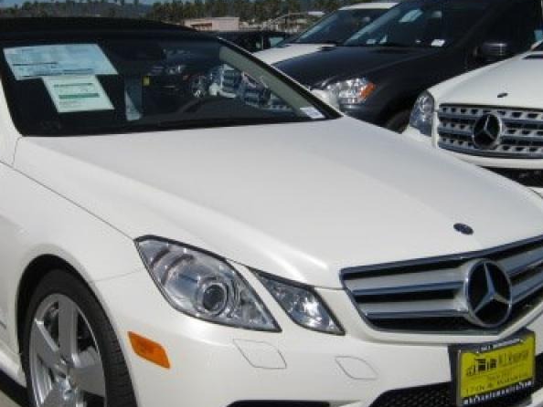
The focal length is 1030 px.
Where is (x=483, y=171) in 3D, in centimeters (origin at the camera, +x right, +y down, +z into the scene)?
(84, -13, 414)

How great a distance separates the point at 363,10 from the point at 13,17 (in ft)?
24.1

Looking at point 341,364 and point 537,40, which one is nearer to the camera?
point 341,364

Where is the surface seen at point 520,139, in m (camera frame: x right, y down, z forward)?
(1.39, -0.36, 5.82)

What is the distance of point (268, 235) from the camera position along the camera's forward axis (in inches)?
121

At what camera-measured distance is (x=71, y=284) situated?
323cm

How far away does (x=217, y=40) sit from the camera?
5057 mm

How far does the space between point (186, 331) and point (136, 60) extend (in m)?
1.86

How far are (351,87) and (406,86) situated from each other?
426 mm

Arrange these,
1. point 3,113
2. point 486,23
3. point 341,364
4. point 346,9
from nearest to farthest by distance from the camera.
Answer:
point 341,364, point 3,113, point 486,23, point 346,9

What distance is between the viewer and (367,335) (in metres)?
2.97

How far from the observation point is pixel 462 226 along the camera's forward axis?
3.33 meters

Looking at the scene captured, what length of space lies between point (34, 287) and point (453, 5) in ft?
20.4

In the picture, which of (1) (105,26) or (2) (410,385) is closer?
(2) (410,385)

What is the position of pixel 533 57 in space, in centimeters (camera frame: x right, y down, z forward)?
(170, -95, 677)

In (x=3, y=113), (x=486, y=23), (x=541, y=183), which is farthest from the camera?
(x=486, y=23)

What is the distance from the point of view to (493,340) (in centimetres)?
317

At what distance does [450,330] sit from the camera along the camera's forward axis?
3.10 m

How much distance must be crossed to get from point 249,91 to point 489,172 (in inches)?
46.9

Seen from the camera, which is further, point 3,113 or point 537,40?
point 537,40

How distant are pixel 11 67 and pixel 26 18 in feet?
2.58

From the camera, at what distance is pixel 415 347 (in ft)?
9.89

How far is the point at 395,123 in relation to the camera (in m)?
8.03
